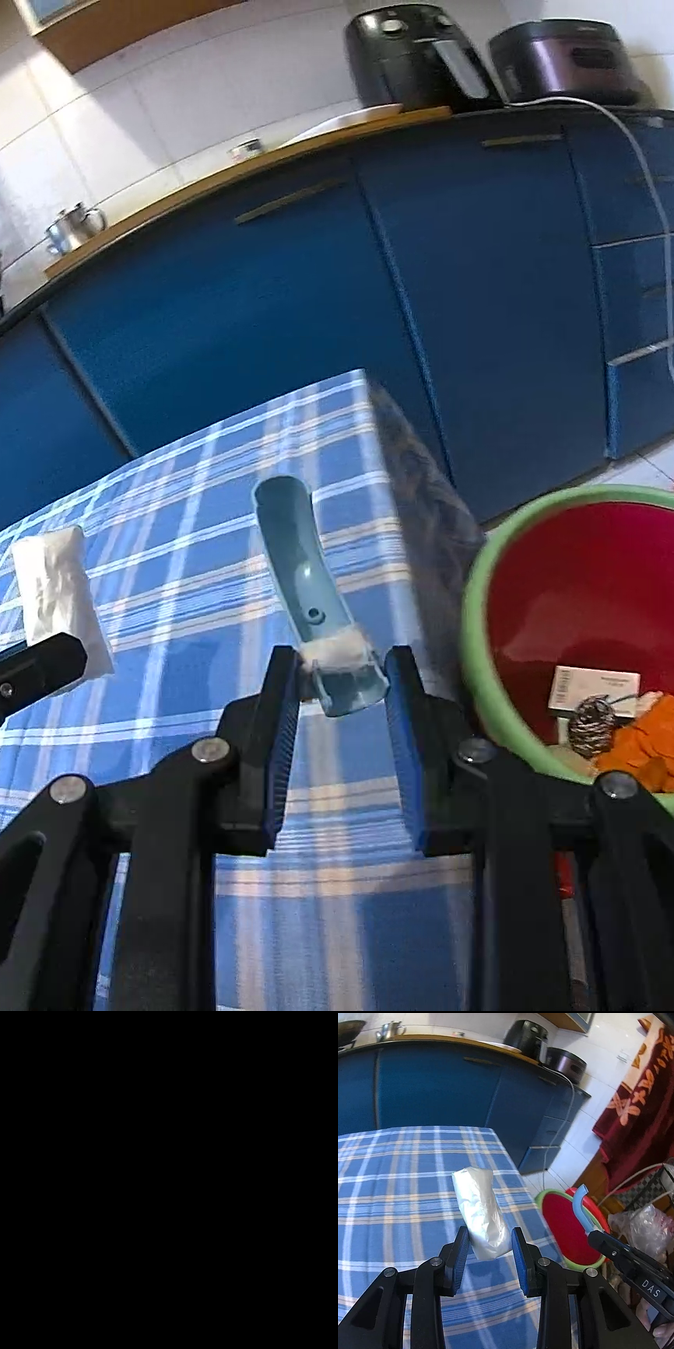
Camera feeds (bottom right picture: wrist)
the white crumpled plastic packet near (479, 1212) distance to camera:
11.2 cm
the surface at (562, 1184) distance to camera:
134.7 cm
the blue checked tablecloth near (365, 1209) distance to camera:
16.1 cm
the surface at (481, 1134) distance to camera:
39.6 cm
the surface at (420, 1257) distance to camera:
15.4 cm
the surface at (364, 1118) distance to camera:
34.3 cm
